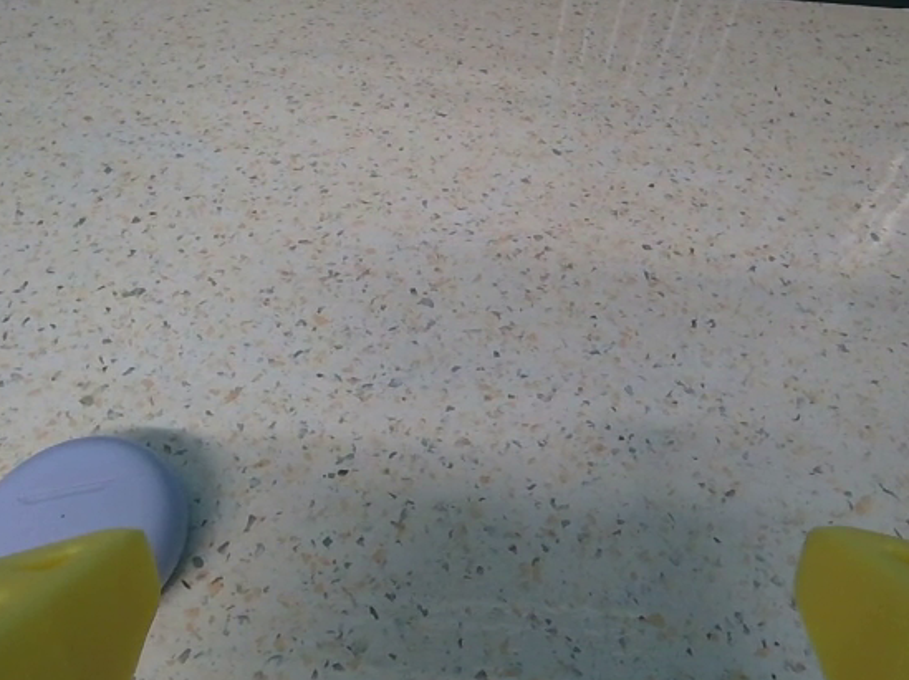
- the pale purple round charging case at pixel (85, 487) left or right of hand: Left
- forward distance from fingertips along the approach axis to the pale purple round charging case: 5.4 cm
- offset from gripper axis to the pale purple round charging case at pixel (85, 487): Left 9.4 cm, down 3.4 cm
